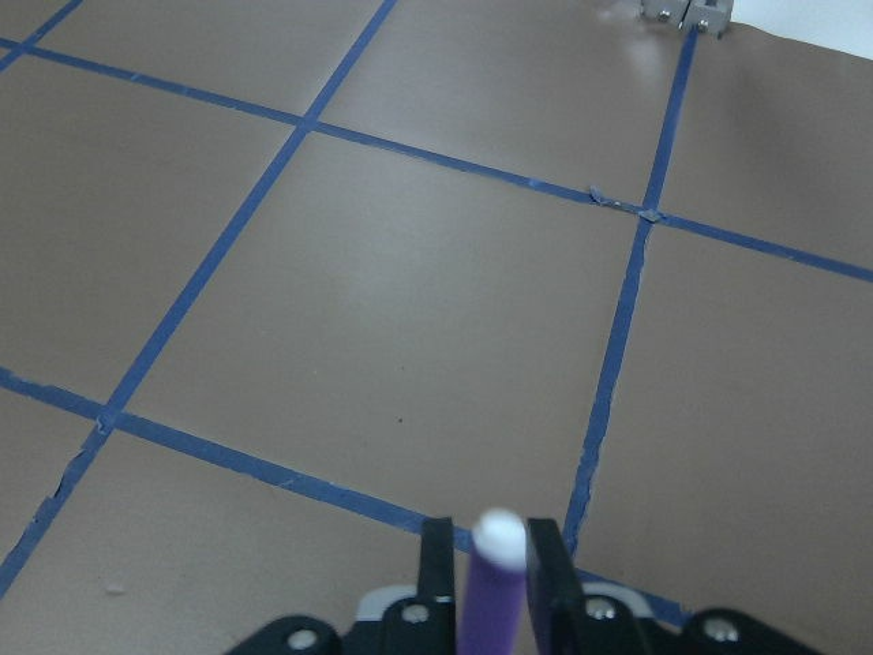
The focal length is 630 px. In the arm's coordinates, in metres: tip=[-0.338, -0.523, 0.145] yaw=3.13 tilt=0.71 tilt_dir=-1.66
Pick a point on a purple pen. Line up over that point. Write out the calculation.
Purple pen: pixel (498, 562)
Spot straight below the gripper: (485, 565)
Error right in the picture ~ 0.003 m
Error up in the picture ~ 0.001 m
Picture right, in the arm's axes = (cos(yaw), sin(yaw)) = (cos(3.13), sin(3.13)) = (-1.000, 0.012)
Picture up, in the arm's axes = (-sin(yaw), cos(yaw)) = (-0.012, -1.000)
Move = error right * picture right + error up * picture up = 0.003 * (-1.000, 0.012) + 0.001 * (-0.012, -1.000) = (-0.003, -0.001) m
New position = tip + move = (-0.338, -0.523) + (-0.003, -0.001) = (-0.341, -0.524) m
Length of the move = sqrt((-0.003)**2 + (-0.001)**2) = 0.003 m
Lined up to begin with (within 0.02 m)? 0.003 < 0.02, so yes
